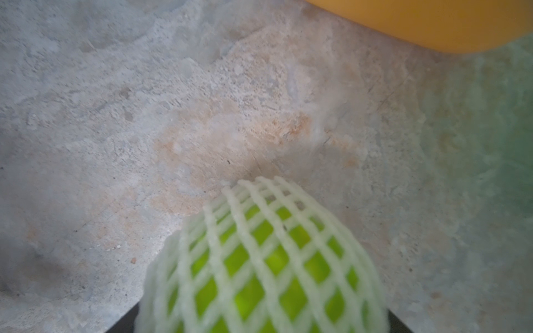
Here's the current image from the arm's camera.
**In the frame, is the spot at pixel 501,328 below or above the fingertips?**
below

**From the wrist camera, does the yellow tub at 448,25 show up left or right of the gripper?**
right

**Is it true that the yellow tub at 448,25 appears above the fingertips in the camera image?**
yes

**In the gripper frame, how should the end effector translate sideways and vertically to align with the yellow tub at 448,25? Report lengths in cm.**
right by 7.8 cm, up by 10.5 cm

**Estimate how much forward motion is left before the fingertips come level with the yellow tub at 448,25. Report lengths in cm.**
around 3.3 cm

